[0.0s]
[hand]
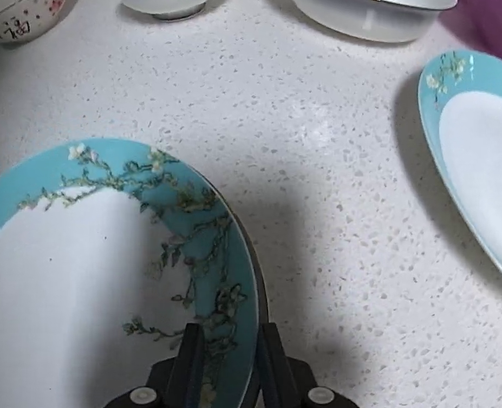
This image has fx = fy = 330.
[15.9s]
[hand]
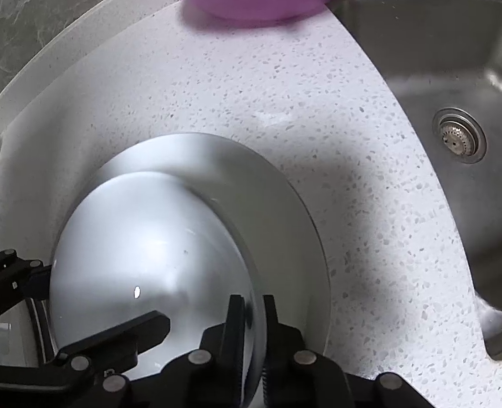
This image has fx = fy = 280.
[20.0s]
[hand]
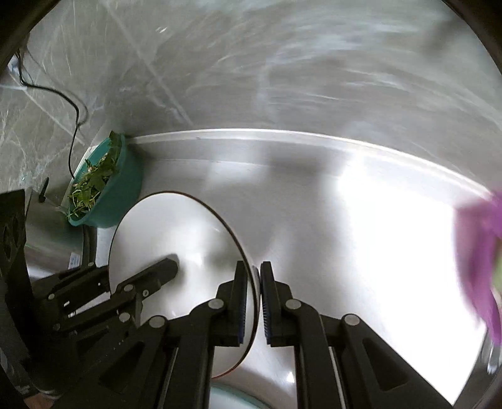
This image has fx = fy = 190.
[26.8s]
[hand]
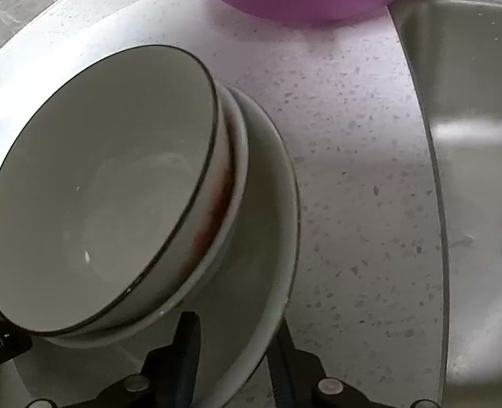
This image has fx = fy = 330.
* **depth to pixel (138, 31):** 0.286 meters
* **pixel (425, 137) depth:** 0.144 meters
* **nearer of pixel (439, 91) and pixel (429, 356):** pixel (429, 356)
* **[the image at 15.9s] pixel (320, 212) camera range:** 0.160 meters
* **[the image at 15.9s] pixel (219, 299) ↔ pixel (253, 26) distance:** 0.244 meters
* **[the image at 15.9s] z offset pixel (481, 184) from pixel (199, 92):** 0.116 meters
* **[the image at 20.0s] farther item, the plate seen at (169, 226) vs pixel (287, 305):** the plate seen at (169, 226)
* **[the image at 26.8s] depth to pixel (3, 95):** 0.418 meters
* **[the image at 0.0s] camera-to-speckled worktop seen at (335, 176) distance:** 0.190 meters
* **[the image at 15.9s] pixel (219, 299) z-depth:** 0.149 meters
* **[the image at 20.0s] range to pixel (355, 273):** 0.193 meters
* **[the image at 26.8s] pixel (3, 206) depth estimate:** 0.120 meters
